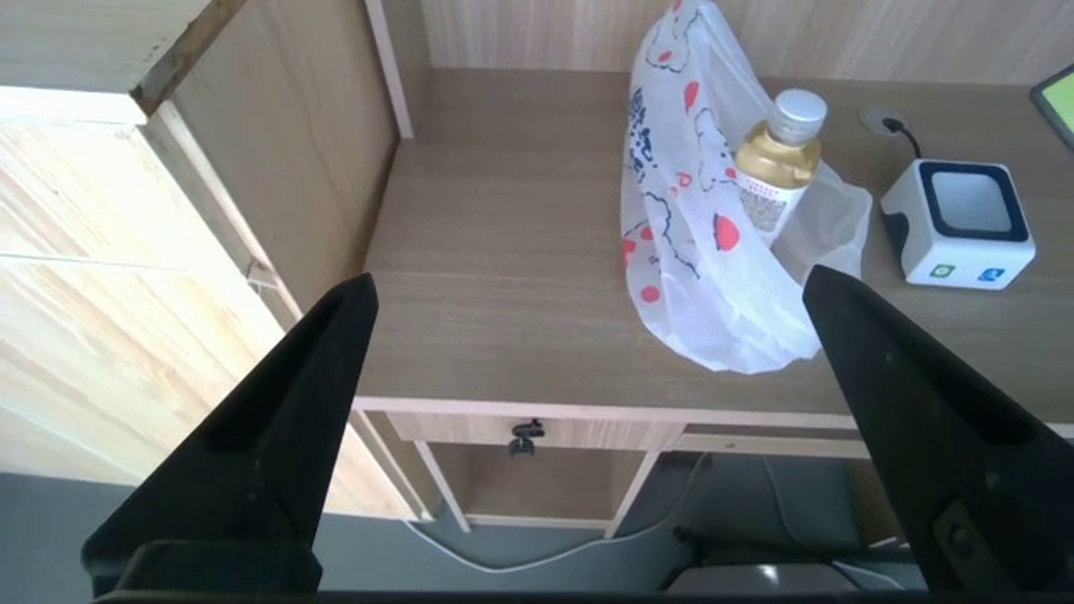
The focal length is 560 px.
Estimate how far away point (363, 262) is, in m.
0.600
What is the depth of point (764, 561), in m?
1.074
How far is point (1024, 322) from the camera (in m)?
0.527
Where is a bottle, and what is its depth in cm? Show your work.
Location: (777, 158)
Edge pixels: (743, 141), (810, 180)
Size in the image = sqrt((810 - 743)**2 + (180 - 141)**2) = 78 px
True size ~ 6.0 cm
Depth = focal length * true size / size in the image = 560 * 6.0 / 78 = 43.1 cm
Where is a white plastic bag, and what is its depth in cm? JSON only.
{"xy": [714, 286], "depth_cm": 46.0}
